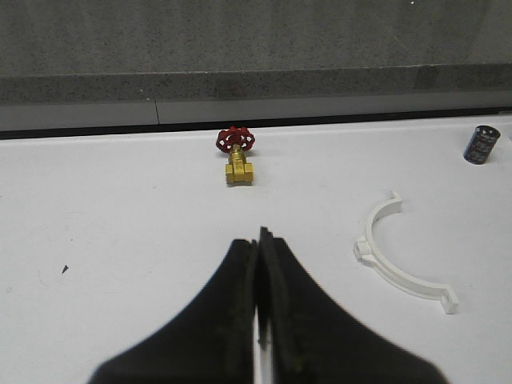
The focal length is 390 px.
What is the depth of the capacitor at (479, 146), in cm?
52.0
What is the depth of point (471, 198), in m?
0.490
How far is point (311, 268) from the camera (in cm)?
40.9
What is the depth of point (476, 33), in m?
0.622
